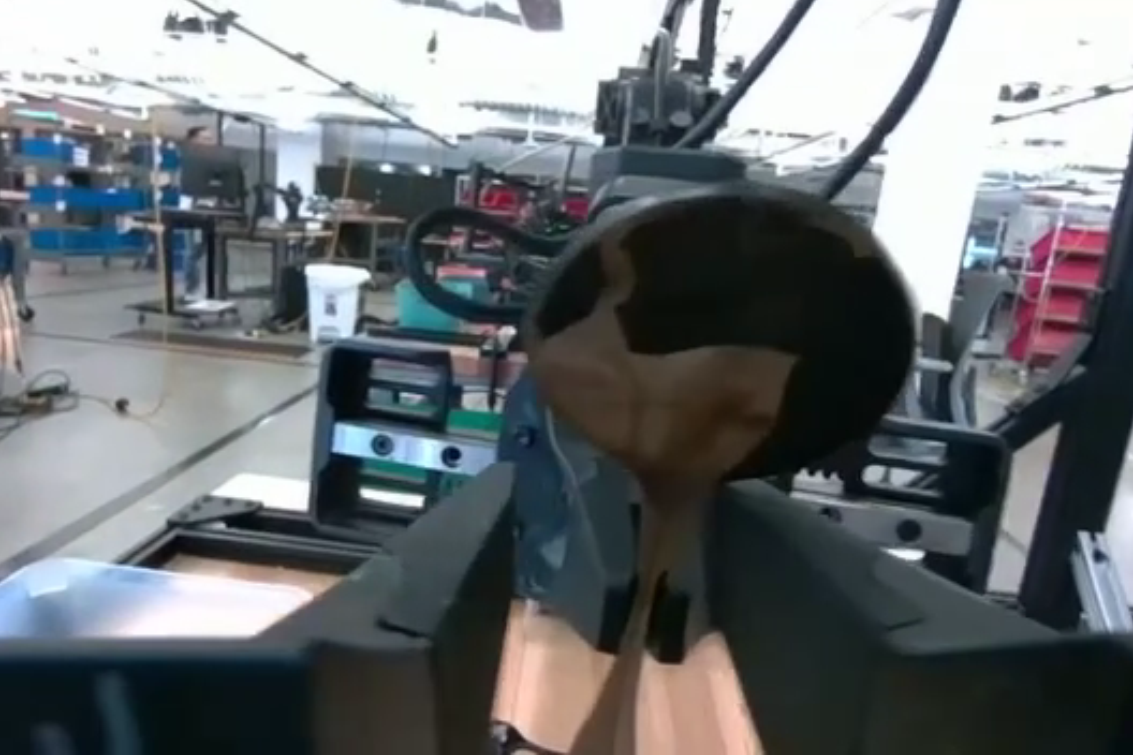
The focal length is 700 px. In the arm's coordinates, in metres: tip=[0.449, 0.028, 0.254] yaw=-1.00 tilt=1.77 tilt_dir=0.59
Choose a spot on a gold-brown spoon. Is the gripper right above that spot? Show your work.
Gold-brown spoon: pixel (730, 324)
Going straight down, the gripper lands at: (601, 600)
Error right in the picture ~ 0.010 m
Error up in the picture ~ -0.016 m, ignoring height (the point only appears above the landing spot because of the viewpoint)
Picture right, in the arm's axes = (cos(yaw), sin(yaw)) = (cos(-1.00), sin(-1.00)) = (0.540, -0.841)
Picture up, in the arm's axes = (-sin(yaw), cos(yaw)) = (0.841, 0.540)
Move = error right * picture right + error up * picture up = 0.010 * (0.540, -0.841) + (-0.016) * (0.841, 0.540) = (-0.008, -0.017) m
New position = tip + move = (0.449, 0.028) + (-0.008, -0.017) = (0.441, 0.011) m
Length of the move = sqrt((-0.008)**2 + (-0.017)**2) = 0.019 m
Lined up (within 0.02 m)? 0.019 < 0.02, so yes
